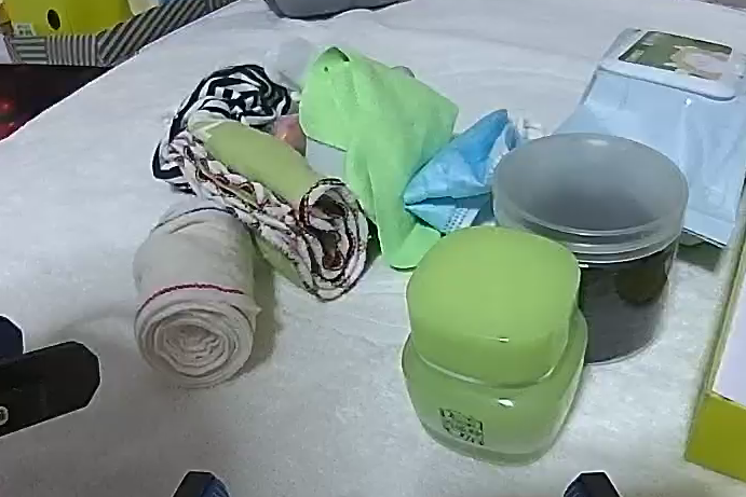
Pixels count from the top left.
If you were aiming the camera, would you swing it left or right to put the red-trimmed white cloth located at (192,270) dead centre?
left
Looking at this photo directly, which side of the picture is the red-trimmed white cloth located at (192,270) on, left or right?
left
